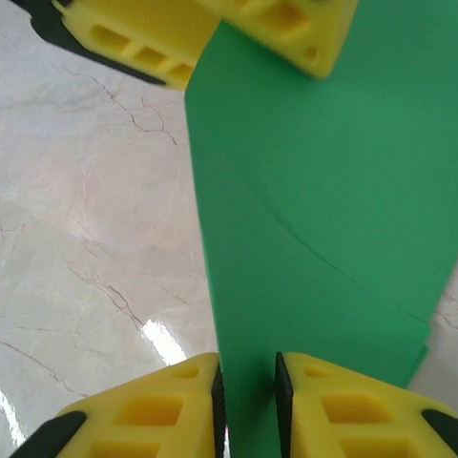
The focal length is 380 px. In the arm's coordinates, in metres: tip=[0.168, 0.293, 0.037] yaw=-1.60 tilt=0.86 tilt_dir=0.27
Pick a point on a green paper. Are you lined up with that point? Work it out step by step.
Green paper: pixel (343, 185)
Where the gripper would land if lowered straight down: (251, 371)
Gap right in the picture ≈ 0.026 m
Gap up in the picture ≈ 0.053 m
Picture right, in the arm's axes = (cos(yaw), sin(yaw)) = (cos(-1.60), sin(-1.60)) = (-0.029, -1.000)
Picture up, in the arm's axes = (-sin(yaw), cos(yaw)) = (1.000, -0.029)
Move = gap right × picture right + gap up × picture up = 0.026 × (-0.029, -1.000) + 0.053 × (1.000, -0.029) = (0.052, -0.028) m
Target = tip + move = (0.168, 0.293) + (0.052, -0.028) = (0.220, 0.265) m
Distance to move = √(0.052² + (-0.028)²) = 0.059 m
Lined up (within 0.02 m)? 0.059 ≥ 0.02, so no
